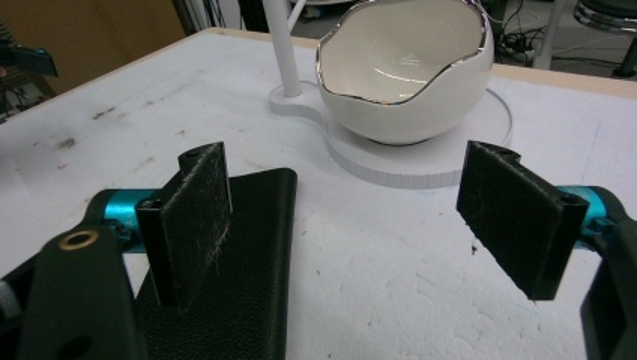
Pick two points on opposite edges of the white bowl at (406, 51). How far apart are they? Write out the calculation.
Actual size ≈ 12.4 cm
Opposite edges: (317, 72), (489, 72)
Apparent size = 489 - 317 = 172 px
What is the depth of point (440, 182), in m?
0.247
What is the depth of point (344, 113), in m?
0.251
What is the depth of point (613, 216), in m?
0.074
